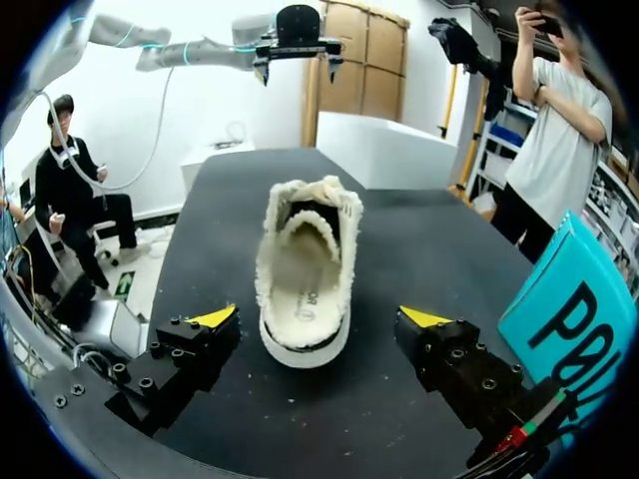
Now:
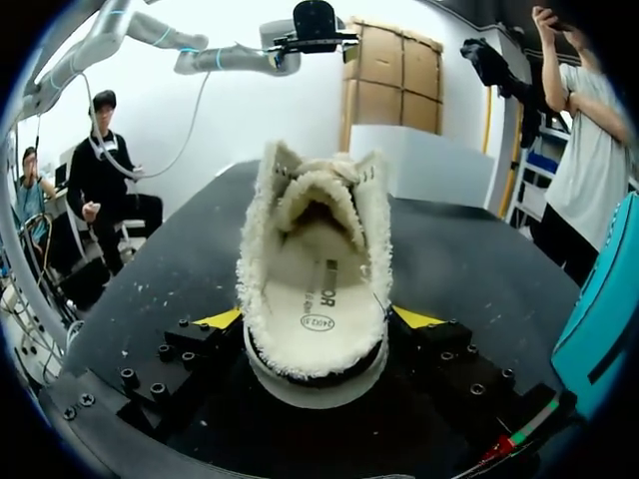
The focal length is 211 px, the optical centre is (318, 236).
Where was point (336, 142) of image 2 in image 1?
[299, 121]
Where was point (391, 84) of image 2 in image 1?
[354, 59]
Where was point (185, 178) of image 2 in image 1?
[150, 170]
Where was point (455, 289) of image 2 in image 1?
[420, 275]
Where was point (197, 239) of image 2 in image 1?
[211, 257]
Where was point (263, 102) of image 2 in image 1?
[223, 85]
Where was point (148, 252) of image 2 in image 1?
[171, 279]
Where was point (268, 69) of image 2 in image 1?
[238, 64]
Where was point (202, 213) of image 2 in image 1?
[202, 227]
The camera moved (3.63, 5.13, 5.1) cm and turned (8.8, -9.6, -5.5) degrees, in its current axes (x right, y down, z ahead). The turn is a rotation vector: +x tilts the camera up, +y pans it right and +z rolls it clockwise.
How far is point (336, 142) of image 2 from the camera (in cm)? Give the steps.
Match in image 1: (299, 121)
Lens distortion: too large to triangulate
Estimated depth ≈ 145.6 cm
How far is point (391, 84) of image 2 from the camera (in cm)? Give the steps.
Match in image 1: (354, 59)
Lens distortion: too large to triangulate
Estimated depth ≈ 115.2 cm
